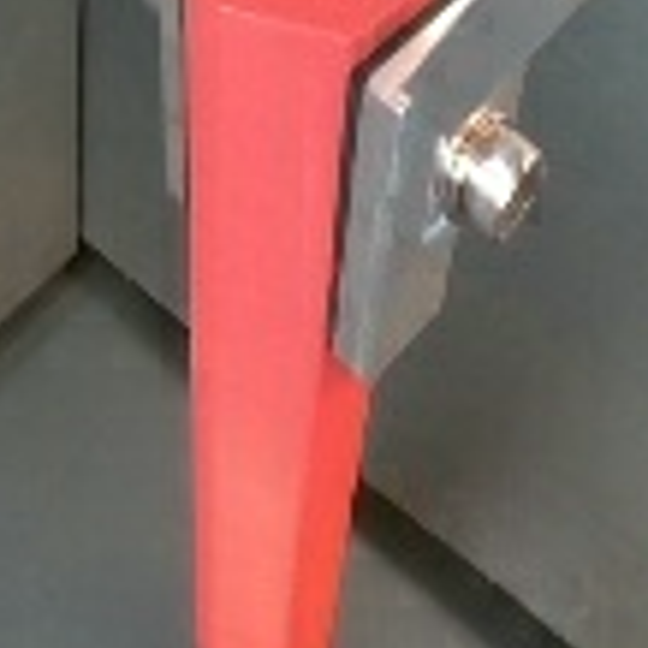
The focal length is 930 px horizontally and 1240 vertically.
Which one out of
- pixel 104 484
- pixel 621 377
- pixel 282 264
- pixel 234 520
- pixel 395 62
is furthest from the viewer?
pixel 104 484

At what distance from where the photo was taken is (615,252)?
0.759ft

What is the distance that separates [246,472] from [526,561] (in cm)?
8.6

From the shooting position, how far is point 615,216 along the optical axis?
232mm

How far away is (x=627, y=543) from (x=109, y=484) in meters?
0.137

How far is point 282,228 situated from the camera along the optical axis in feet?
0.494

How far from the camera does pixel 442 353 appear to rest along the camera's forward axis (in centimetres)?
24.5

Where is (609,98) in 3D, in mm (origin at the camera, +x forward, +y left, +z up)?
(236, -69, 41)

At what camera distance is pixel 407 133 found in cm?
12.4

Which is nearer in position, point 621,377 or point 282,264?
point 282,264

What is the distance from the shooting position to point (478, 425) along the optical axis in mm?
239

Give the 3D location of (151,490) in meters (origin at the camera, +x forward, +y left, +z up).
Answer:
(0.258, 0.049, -0.035)

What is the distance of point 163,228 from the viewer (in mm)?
284

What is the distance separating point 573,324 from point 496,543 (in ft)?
0.146

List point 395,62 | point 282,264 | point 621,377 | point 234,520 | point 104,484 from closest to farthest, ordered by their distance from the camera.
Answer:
point 395,62, point 282,264, point 234,520, point 621,377, point 104,484

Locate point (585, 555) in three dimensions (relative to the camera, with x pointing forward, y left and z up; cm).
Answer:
(22.6, -6.2, -4.2)

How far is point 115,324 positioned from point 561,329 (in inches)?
5.38

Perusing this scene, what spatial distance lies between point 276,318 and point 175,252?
0.127 meters

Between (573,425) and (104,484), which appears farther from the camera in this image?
(104,484)

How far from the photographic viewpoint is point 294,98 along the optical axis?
135mm

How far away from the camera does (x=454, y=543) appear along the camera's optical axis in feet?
0.784

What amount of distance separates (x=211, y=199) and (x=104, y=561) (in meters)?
0.122

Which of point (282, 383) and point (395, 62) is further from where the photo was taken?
point (282, 383)
